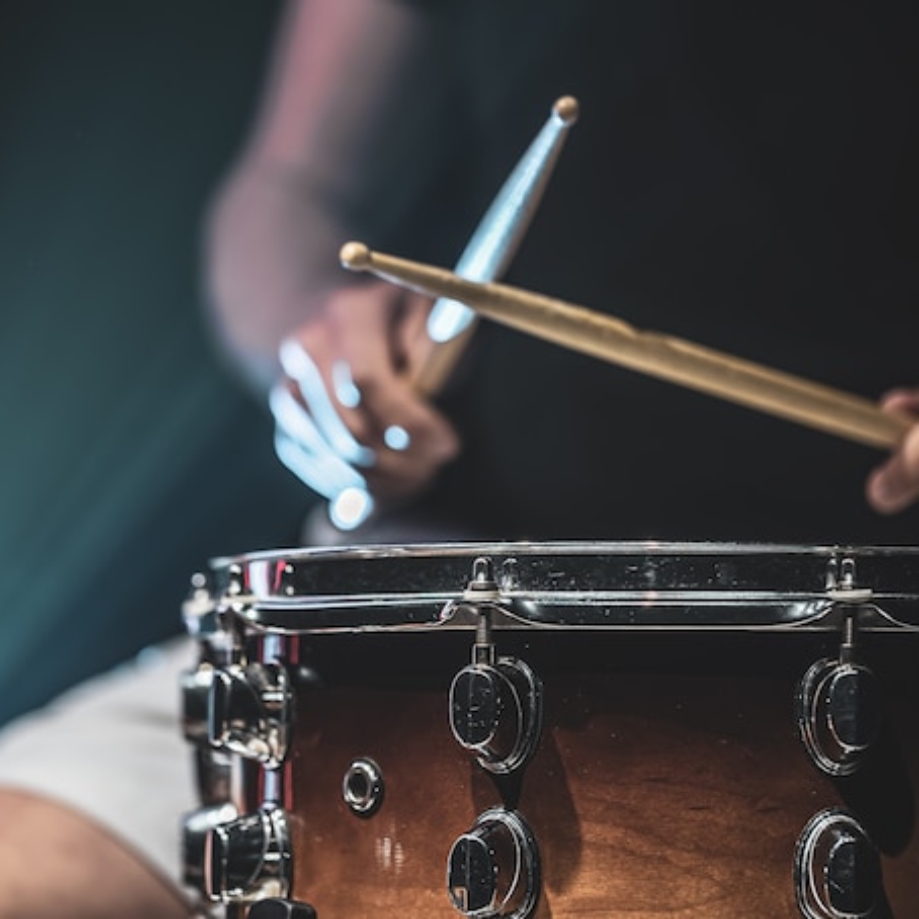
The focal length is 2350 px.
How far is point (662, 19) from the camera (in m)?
1.232
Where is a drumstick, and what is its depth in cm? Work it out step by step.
Location: (644, 349)
Edges: (341, 252), (903, 434)
Span in pixels = sqrt((903 - 341)**2 + (434 - 252)**2) = 591 px
Physical span ~ 21.6 cm
Depth = focal length * physical span / span in pixels = 2350 * 21.6 / 591 = 85.9 cm
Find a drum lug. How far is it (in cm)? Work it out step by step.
Location: (496, 705)
Edges: (480, 608), (507, 774)
Span in pixels = sqrt((507 - 480)**2 + (774 - 608)**2) = 168 px
Physical span ~ 5.3 cm
Depth = focal length * physical span / span in pixels = 2350 * 5.3 / 168 = 74.1 cm
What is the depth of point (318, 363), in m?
1.025
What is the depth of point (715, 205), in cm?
122.6
